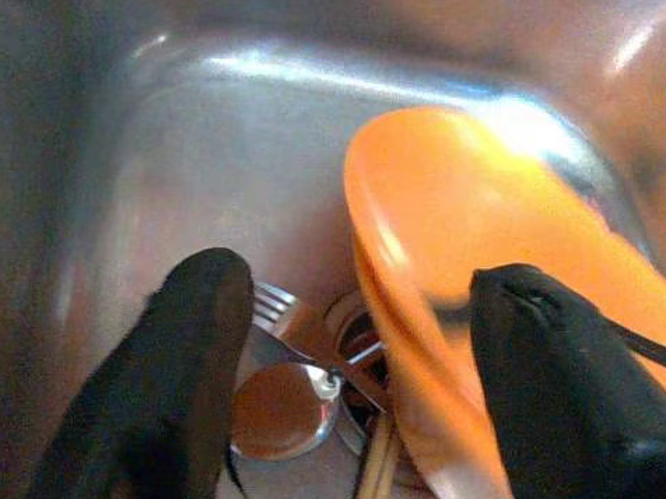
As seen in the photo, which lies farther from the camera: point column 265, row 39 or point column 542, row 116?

point column 542, row 116

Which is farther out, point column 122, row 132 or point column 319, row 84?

point column 319, row 84

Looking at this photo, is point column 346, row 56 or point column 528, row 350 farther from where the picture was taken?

point column 346, row 56

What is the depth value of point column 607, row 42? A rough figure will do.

about 0.32 m

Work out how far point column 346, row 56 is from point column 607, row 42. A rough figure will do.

about 0.15 m

